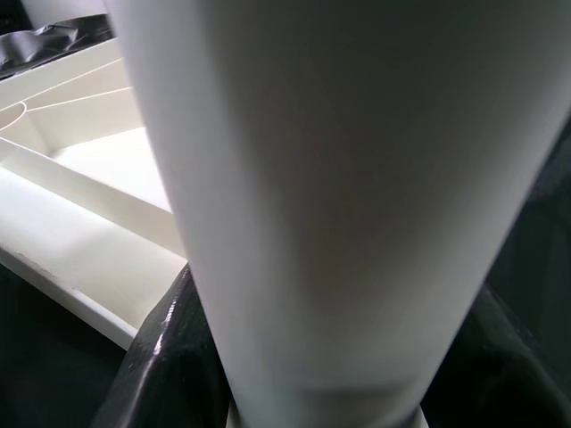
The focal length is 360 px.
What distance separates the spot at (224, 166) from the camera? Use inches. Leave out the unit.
2.0
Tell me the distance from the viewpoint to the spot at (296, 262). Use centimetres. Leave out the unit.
5.6
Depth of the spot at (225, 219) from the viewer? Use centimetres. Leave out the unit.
5.6
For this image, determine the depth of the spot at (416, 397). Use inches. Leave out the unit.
2.4
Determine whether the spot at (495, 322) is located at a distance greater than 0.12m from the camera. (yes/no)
No
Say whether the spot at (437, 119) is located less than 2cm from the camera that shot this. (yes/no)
No
